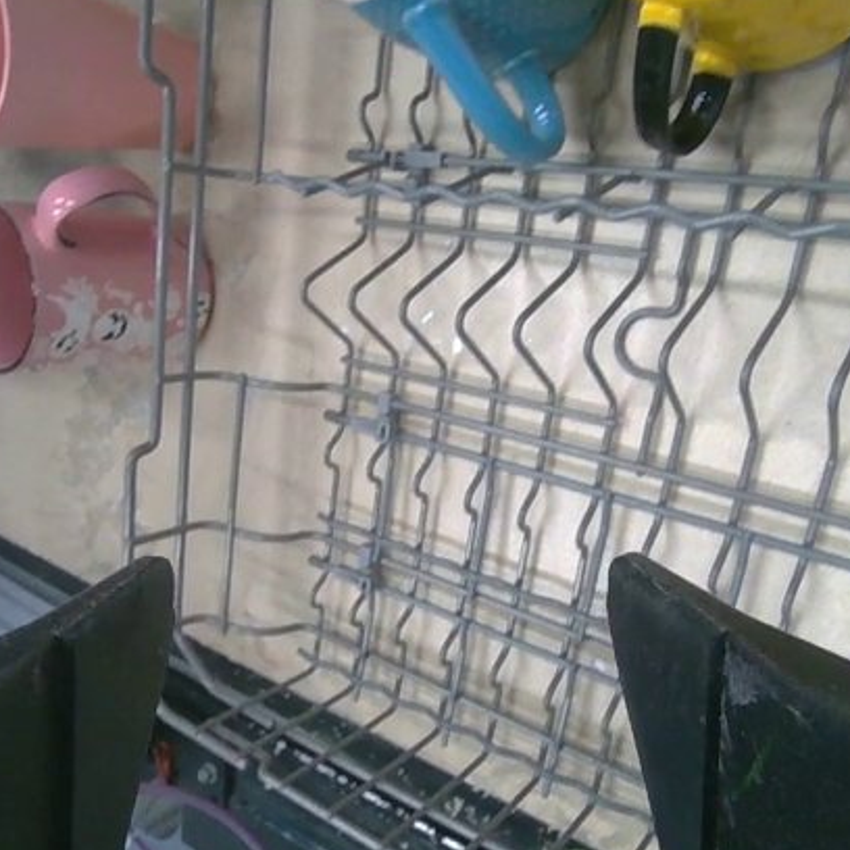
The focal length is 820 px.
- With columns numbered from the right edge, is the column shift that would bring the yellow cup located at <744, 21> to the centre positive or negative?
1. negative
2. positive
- 2.
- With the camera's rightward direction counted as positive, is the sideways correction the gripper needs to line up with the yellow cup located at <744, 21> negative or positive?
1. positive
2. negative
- 1.
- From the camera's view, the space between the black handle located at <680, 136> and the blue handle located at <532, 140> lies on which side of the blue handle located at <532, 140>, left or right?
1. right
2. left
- 1.
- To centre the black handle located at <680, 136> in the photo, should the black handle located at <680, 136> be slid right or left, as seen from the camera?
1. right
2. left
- 2.
